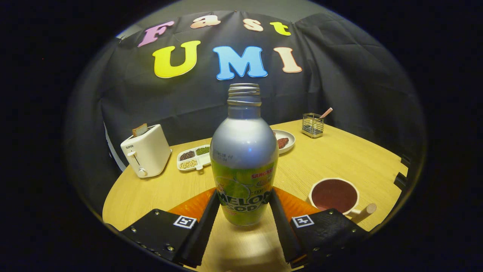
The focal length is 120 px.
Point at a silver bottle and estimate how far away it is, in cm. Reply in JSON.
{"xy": [244, 151], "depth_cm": 8.4}
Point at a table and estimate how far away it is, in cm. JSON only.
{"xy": [339, 158], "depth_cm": 29.4}
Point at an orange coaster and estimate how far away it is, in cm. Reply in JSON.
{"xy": [190, 206], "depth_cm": 9.2}
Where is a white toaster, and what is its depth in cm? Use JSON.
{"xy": [147, 151], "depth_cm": 30.2}
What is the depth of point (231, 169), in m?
0.088
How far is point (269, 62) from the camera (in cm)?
62.7
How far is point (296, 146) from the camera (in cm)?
40.9
